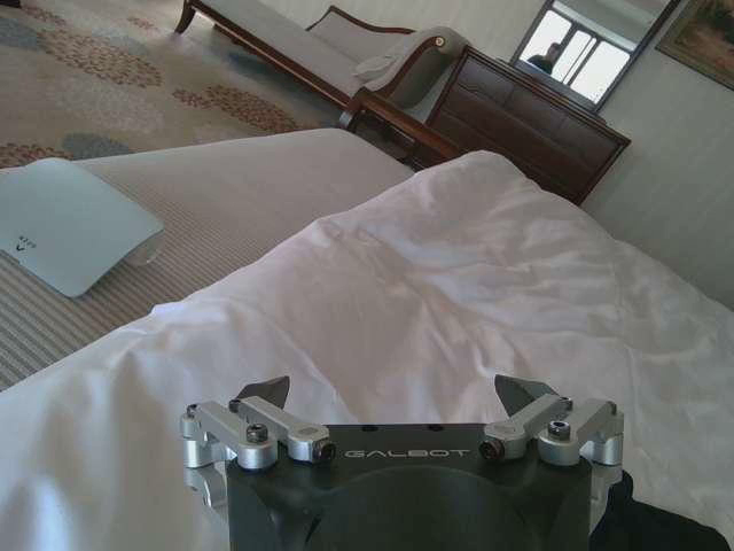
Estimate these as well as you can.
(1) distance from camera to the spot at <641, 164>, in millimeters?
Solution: 2948
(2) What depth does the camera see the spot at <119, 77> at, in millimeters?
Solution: 2083
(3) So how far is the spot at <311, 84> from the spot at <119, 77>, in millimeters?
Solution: 1142
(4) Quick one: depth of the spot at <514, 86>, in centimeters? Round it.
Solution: 267
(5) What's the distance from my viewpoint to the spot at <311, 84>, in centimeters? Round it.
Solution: 285
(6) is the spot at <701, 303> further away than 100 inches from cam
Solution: Nope
